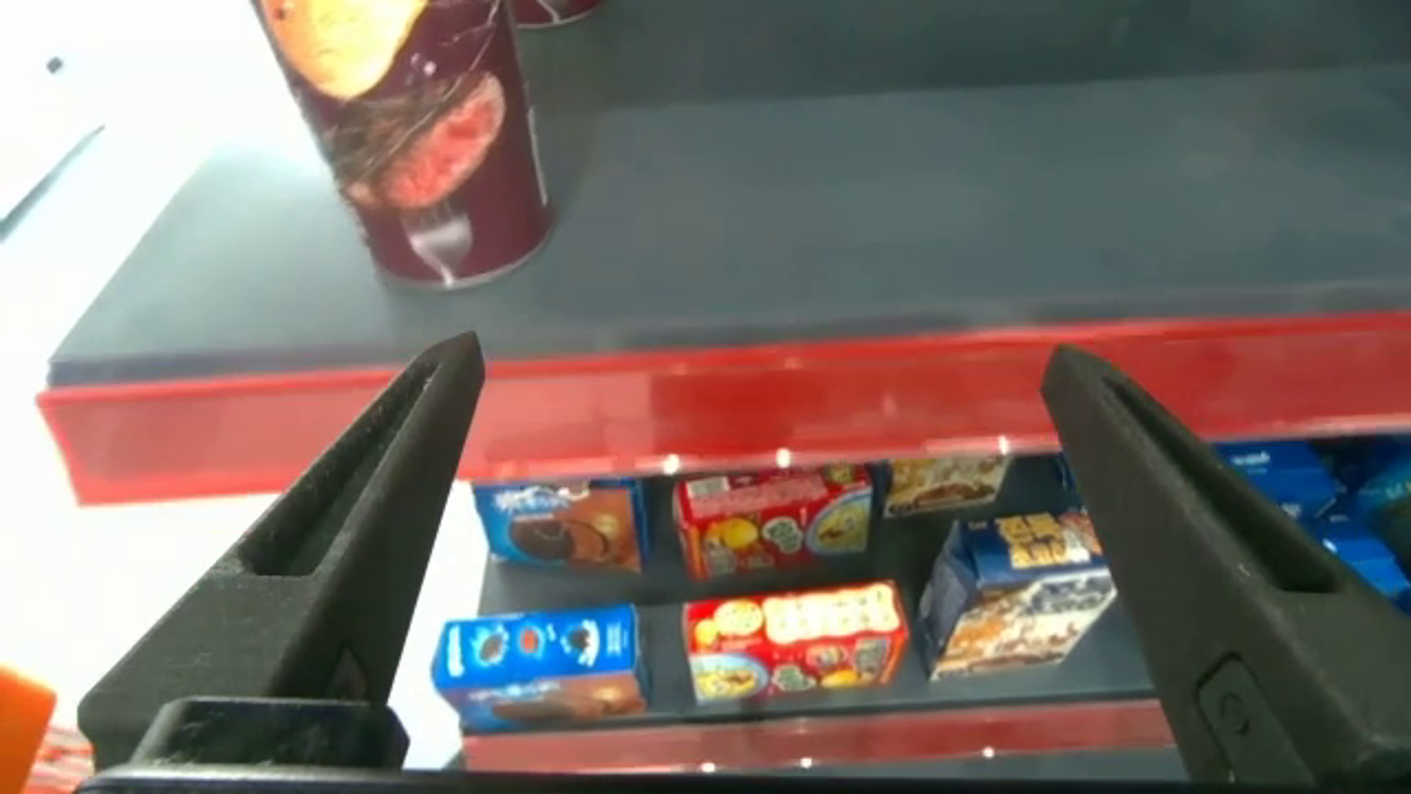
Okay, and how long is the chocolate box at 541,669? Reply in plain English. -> The maximum extent of the chocolate box at 541,669 is roughly 135 millimetres.
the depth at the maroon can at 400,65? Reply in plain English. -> The maroon can at 400,65 has a depth from the camera of 184 millimetres.
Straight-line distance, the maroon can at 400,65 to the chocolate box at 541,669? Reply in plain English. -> The estimated distance from the chocolate box at 541,669 to the maroon can at 400,65 is 386 millimetres.
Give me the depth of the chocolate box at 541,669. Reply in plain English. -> Seen from the camera, the chocolate box at 541,669 lies at a depth of 468 millimetres.
